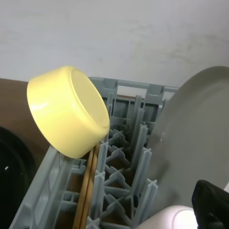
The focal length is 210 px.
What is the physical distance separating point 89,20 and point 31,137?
346mm

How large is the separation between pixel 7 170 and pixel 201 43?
0.546m

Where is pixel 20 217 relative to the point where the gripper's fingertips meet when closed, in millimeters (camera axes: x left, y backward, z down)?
(60, -55, 44)

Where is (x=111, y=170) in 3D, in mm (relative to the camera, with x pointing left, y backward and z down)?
(6, -319, 86)

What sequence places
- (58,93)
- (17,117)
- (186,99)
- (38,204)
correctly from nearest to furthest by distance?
(38,204) < (58,93) < (186,99) < (17,117)

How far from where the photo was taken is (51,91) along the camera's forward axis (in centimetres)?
20.9

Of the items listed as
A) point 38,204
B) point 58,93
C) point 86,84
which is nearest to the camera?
point 38,204

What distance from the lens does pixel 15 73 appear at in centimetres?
61.9

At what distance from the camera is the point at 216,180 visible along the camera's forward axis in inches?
8.33

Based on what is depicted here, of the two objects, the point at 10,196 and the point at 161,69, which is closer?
the point at 10,196

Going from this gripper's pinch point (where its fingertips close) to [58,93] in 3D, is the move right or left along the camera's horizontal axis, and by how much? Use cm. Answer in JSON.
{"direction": "left", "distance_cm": 4.7}

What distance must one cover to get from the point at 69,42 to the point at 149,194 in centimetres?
48.4

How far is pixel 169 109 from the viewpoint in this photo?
13.03 inches

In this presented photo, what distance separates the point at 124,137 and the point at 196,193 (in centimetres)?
30.9

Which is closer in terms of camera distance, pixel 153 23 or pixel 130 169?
pixel 130 169

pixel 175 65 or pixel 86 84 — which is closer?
pixel 86 84

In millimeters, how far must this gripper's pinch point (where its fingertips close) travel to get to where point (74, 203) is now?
189

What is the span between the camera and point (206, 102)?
0.274 metres

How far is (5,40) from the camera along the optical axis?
573 mm

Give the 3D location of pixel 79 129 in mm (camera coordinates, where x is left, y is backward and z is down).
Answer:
(37, -216, 17)

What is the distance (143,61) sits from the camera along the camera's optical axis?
59.2cm

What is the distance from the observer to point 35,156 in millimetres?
351

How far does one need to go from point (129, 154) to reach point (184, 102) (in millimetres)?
130

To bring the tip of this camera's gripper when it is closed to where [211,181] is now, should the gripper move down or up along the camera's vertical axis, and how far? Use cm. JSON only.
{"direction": "down", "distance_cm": 3.1}

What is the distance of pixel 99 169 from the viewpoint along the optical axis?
0.880 feet

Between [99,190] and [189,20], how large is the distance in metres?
0.497

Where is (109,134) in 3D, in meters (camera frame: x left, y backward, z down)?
(0.012, -0.411, 0.038)
